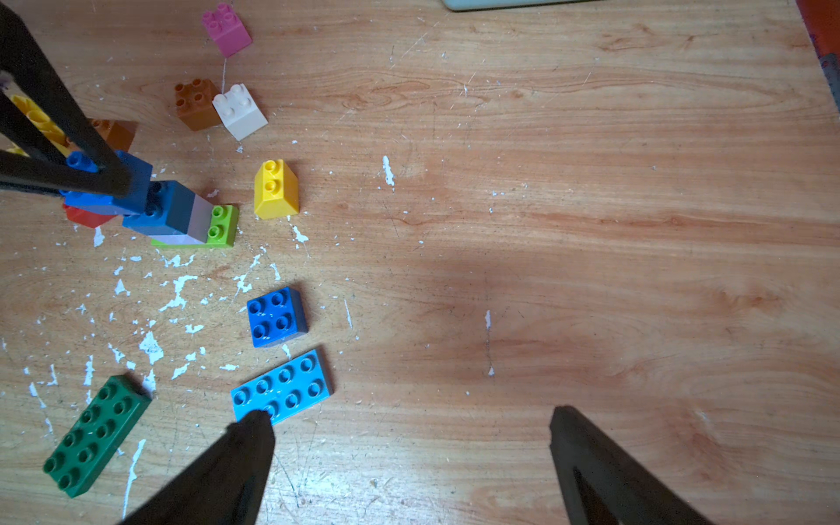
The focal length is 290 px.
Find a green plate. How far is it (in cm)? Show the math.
Pixel: (95, 432)
Endpoints: (77, 420), (116, 450)
Size in pixels = sqrt((116 - 77)^2 + (450 - 420)^2) = 49 px
Real size: about 3.2 cm
Distance = focal length * real size / size in pixels = 290 * 3.2 / 49 = 18.9 cm
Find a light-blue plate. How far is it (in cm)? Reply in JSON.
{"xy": [281, 386], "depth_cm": 20.4}
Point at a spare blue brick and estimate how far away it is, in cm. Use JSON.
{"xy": [276, 316], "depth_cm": 20.8}
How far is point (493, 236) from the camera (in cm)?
23.5
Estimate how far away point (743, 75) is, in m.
0.26
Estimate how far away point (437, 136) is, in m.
0.26
